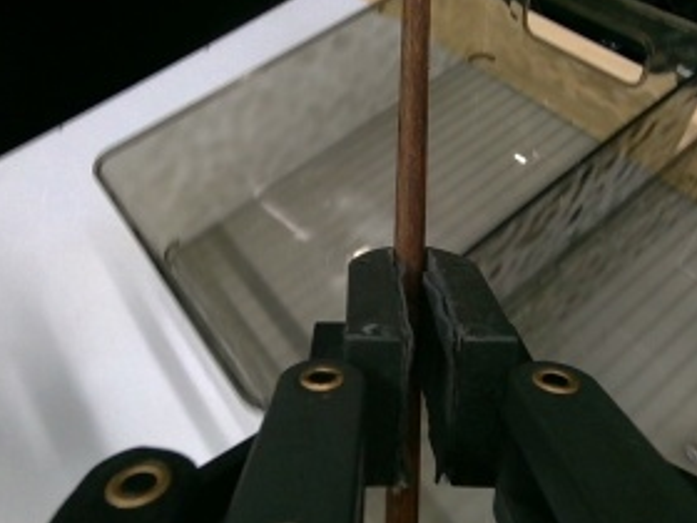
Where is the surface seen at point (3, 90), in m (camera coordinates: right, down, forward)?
(-0.408, -0.202, 0.636)

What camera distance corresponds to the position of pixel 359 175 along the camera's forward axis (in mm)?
324

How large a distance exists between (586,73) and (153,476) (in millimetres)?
333

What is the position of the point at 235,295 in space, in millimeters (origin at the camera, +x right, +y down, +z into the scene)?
(-61, 18, 291)

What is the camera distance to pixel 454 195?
0.306m

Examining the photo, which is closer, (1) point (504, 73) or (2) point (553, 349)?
(2) point (553, 349)

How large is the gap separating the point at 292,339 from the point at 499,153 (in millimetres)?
164

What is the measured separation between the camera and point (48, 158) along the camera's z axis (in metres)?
0.376

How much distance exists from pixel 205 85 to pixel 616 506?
400mm

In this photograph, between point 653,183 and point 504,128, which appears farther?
point 504,128

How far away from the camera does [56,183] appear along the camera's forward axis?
1.187 ft

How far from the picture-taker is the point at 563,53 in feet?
1.057

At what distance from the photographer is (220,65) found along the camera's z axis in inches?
15.97

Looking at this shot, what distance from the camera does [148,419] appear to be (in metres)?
0.261

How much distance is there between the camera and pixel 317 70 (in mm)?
300

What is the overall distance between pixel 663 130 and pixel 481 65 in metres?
0.146

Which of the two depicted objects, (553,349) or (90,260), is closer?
(553,349)

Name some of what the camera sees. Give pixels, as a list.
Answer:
- thin brown wooden chopstick (414,103)
